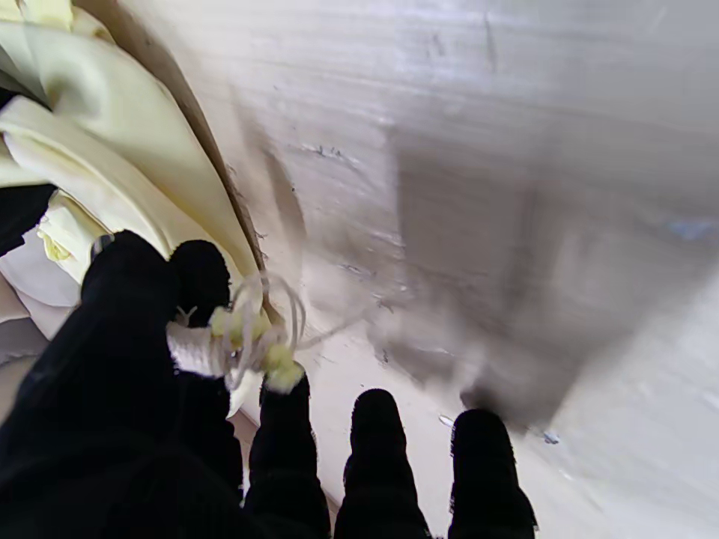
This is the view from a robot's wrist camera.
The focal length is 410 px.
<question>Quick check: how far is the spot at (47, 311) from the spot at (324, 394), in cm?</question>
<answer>59.8 cm.</answer>
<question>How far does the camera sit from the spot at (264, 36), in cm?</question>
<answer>12.1 cm.</answer>
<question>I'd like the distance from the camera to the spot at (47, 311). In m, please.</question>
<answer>0.610 m.</answer>
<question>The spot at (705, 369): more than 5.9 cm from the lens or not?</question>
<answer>Yes.</answer>
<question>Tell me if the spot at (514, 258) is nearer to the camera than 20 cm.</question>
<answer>Yes.</answer>
